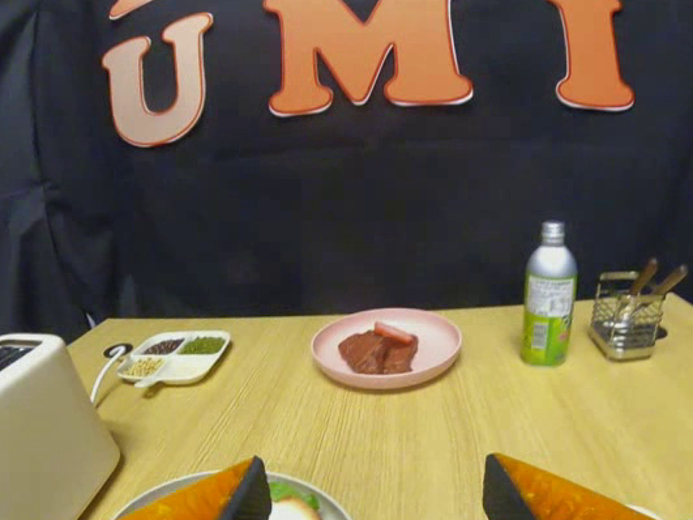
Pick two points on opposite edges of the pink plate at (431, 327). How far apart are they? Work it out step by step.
Real size ~ 20.7 cm
Edge pixels: (312, 349), (458, 349)
Size in pixels = 458 - 312 = 146 px
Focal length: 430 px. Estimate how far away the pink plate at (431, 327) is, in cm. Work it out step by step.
Distance = focal length * real size / size in pixels = 430 * 20.7 / 146 = 61.0 cm
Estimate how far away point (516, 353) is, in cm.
58.1
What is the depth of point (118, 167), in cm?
85.5
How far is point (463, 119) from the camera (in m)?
0.698
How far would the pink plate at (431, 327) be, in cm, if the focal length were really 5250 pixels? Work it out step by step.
Distance = focal length * real size / size in pixels = 5250 * 20.7 / 146 = 744.3 cm
